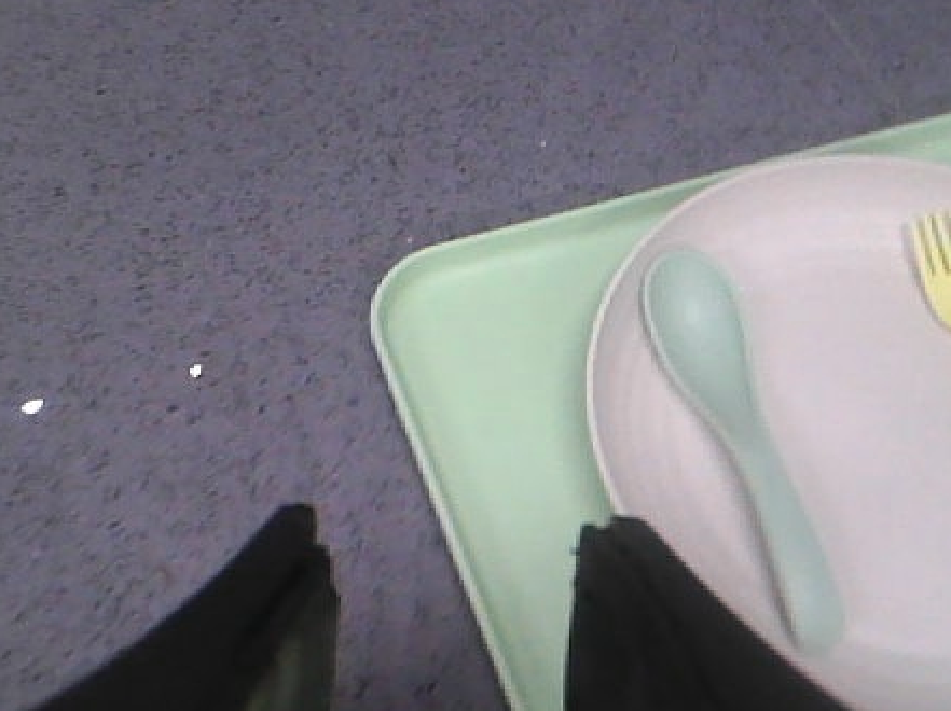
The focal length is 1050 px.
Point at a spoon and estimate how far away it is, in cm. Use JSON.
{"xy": [684, 294], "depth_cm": 38.0}
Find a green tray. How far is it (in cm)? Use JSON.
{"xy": [484, 315], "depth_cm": 39.6}
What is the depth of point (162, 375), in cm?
38.3
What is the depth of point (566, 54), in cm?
47.7
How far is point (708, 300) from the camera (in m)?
0.380
